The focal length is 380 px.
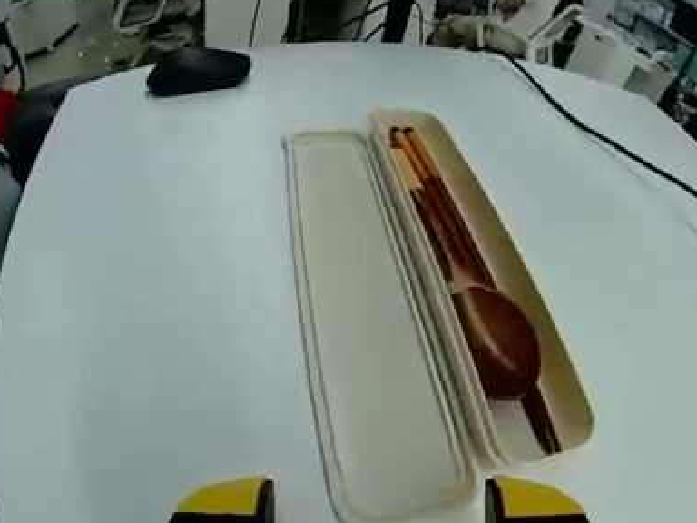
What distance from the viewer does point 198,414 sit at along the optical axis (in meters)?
0.133

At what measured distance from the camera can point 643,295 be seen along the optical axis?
0.209m

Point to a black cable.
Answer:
(643, 160)

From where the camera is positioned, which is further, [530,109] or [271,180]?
[530,109]

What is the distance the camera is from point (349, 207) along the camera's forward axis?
0.720ft

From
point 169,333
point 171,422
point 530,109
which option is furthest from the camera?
point 530,109

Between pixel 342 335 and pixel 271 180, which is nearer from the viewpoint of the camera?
pixel 342 335

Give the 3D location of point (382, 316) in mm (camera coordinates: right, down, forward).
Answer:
(15, 25, 173)

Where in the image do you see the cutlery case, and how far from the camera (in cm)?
(382, 342), 16.4 cm

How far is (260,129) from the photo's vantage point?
0.269 metres

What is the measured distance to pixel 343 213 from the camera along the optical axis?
8.49 inches

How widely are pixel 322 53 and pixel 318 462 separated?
1.363ft

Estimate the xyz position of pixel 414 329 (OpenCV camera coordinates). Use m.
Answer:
(0.030, 0.031, 0.170)

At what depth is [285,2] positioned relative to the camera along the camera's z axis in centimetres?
155.2

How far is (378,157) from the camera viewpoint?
0.792ft

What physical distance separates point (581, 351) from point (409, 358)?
0.098 m

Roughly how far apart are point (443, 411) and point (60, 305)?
19.2 cm

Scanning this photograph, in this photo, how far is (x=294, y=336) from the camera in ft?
0.528

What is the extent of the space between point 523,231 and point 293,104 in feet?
0.676
